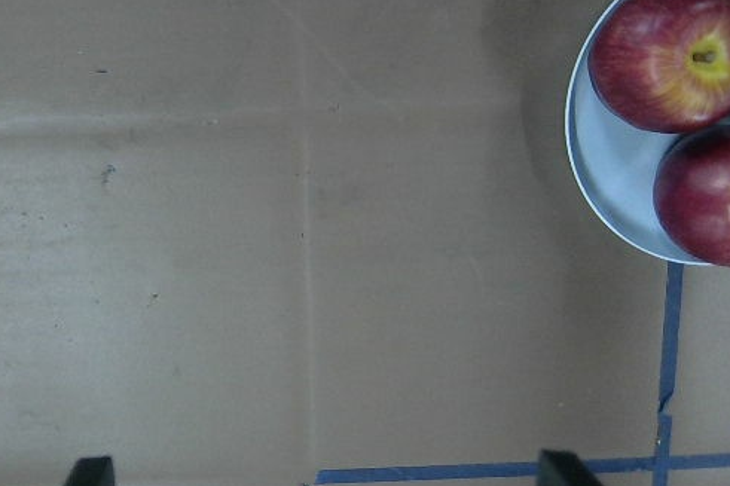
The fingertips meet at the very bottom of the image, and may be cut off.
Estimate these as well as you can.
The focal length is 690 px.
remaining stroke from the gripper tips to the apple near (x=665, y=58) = 7.7 in.
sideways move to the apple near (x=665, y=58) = Right: 7.3 in.
